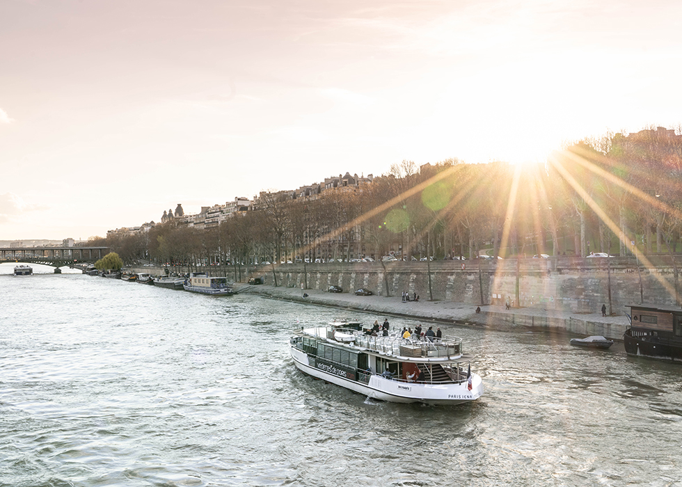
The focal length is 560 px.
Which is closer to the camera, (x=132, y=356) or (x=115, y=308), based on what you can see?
(x=132, y=356)

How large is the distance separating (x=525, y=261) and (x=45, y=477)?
45.0 meters

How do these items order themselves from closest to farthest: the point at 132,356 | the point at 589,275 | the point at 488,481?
1. the point at 488,481
2. the point at 132,356
3. the point at 589,275

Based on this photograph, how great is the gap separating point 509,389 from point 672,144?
28.3 metres

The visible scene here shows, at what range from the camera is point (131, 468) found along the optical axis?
19188 millimetres

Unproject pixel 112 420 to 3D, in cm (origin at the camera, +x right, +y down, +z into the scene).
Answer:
(-987, 765, 2403)

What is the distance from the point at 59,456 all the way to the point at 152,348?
834 inches

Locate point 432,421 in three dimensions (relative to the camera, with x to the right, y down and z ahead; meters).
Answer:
(3.81, 7.41, 23.19)

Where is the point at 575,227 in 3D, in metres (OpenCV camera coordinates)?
(30.10, -2.10, 71.31)

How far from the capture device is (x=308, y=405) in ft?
85.3

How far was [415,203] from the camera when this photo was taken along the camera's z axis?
227 ft

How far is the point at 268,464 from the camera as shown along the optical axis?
1919 cm

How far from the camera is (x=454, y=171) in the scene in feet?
219

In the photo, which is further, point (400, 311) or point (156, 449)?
point (400, 311)

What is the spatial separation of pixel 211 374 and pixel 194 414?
24.3ft

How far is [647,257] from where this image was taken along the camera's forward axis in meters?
43.8

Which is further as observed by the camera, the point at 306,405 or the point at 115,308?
the point at 115,308

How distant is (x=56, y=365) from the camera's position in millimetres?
35438

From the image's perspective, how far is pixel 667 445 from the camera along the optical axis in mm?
19578

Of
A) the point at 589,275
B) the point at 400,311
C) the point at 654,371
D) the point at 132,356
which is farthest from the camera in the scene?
the point at 400,311

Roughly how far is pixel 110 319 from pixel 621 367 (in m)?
49.3

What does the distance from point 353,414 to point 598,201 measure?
1544 inches

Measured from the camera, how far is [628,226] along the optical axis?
6538 centimetres
